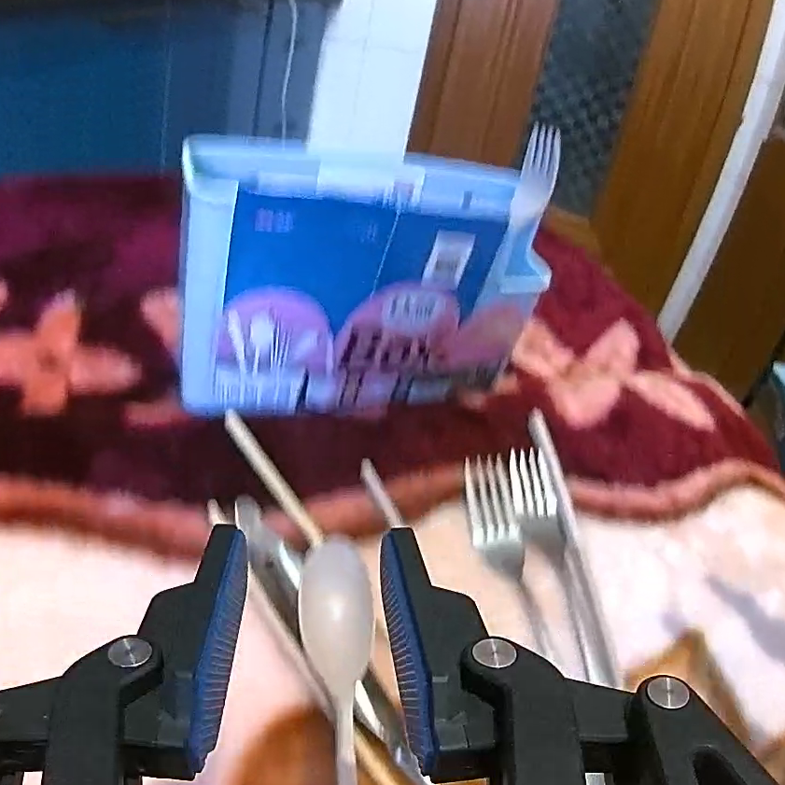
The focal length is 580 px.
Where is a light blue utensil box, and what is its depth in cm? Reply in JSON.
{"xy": [351, 278], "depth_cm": 23.9}
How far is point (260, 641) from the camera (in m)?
0.192
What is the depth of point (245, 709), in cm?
17.2
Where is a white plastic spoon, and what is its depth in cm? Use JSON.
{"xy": [337, 605], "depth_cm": 19.5}
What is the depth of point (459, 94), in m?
1.338
